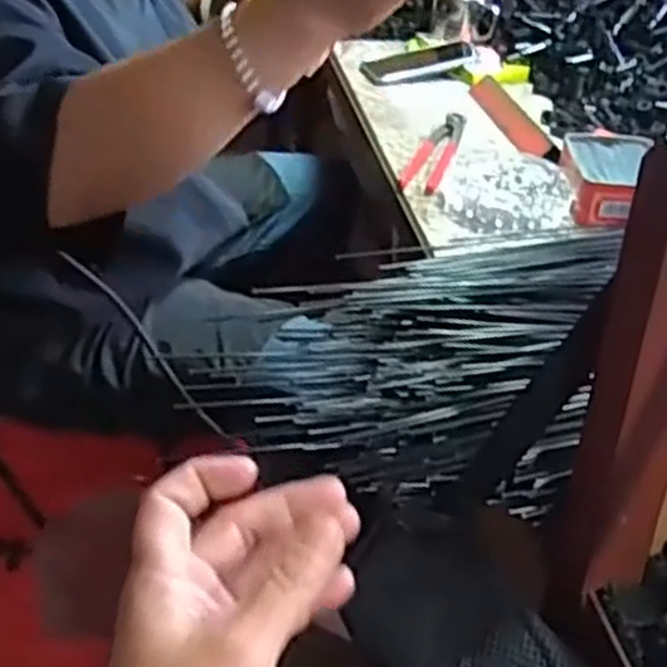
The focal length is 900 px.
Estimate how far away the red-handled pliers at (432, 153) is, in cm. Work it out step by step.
Opposite edges: (454, 113), (404, 192)
True size across the line of sight: about 10.5 cm
Size in the image = sqrt((454 - 404)^2 + (192 - 113)^2) = 93 px
Distance = focal length * true size / size in the image = 900 * 10.5 / 93 = 101.6 cm
